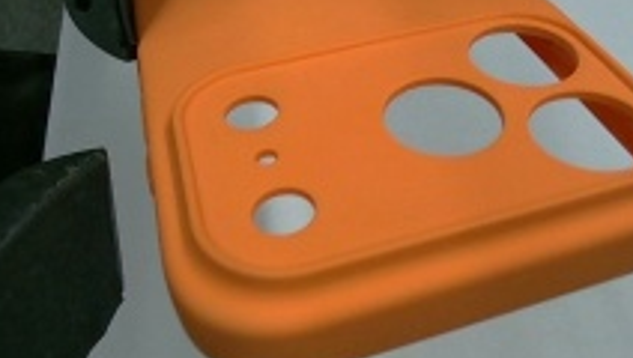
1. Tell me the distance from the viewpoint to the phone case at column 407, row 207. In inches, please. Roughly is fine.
3 in.
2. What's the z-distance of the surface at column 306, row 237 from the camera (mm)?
67 mm.
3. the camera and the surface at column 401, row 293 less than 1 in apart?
No.
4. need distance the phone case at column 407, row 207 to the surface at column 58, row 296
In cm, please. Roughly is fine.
5 cm.
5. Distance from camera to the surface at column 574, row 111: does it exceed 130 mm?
Yes.
